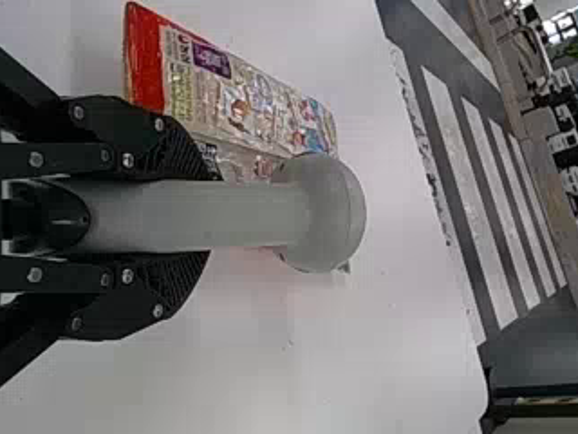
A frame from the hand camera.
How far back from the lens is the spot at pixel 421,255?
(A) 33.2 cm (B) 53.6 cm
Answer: (B)
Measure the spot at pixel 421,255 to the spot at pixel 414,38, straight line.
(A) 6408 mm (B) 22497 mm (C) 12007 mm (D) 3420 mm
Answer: (D)
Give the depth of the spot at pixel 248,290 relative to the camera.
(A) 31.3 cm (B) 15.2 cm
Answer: (A)
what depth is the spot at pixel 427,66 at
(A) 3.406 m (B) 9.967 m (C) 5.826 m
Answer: (A)
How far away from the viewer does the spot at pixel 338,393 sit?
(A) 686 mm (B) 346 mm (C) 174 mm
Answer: (B)
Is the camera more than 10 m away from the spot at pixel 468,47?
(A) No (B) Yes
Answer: (A)
